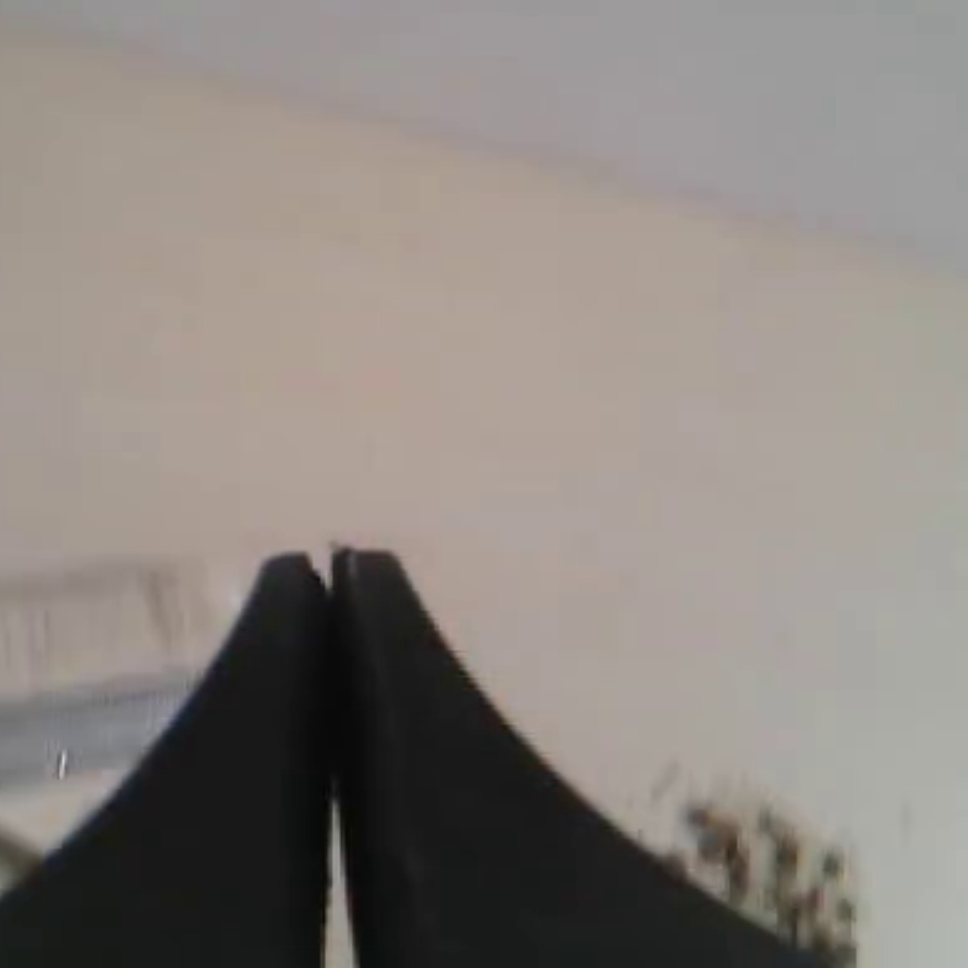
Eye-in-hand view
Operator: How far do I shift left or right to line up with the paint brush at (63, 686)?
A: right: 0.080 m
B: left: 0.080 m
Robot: B
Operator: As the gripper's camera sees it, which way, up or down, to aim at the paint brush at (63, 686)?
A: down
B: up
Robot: A
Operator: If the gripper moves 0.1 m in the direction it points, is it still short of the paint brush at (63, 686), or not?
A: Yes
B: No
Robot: A
